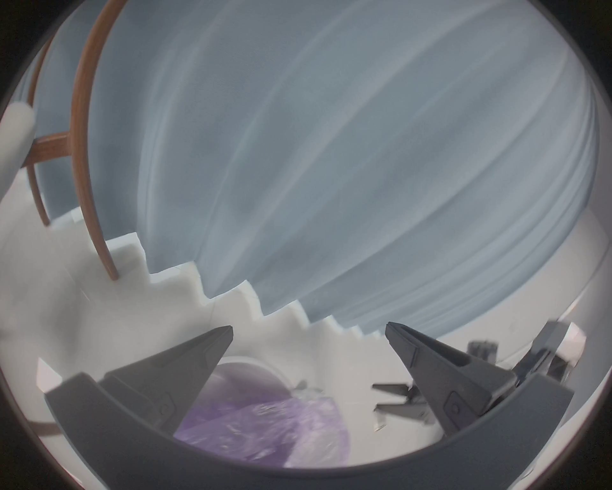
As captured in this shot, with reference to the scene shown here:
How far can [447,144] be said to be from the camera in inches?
7.76

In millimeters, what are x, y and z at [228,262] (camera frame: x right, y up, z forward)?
(-146, -31, 289)

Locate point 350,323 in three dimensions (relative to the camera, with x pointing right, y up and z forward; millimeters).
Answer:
(206, -372, 732)

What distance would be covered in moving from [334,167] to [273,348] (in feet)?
1.86

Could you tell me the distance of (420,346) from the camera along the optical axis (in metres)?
0.05

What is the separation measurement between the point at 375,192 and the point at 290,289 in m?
0.29

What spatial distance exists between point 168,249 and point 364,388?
932 millimetres

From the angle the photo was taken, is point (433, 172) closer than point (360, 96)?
No

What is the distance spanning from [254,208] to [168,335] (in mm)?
410

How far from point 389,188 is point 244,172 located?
239 mm

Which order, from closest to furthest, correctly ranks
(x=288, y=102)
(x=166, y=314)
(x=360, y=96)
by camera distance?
(x=360, y=96) → (x=288, y=102) → (x=166, y=314)

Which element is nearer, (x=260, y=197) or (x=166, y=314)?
(x=260, y=197)

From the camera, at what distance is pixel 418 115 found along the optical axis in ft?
0.65

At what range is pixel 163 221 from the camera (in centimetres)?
24.6

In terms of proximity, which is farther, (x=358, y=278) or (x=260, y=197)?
(x=358, y=278)

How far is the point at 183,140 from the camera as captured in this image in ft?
0.53

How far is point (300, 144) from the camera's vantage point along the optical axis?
16.8cm

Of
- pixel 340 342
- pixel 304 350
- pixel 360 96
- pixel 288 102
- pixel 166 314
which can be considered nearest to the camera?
pixel 360 96

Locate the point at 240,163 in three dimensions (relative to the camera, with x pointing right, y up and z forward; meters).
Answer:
(-0.103, 0.127, 0.227)

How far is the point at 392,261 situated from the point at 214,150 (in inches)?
18.30

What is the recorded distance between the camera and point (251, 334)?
19.26 inches

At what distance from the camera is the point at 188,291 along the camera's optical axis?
0.42 metres

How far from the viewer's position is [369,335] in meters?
0.85
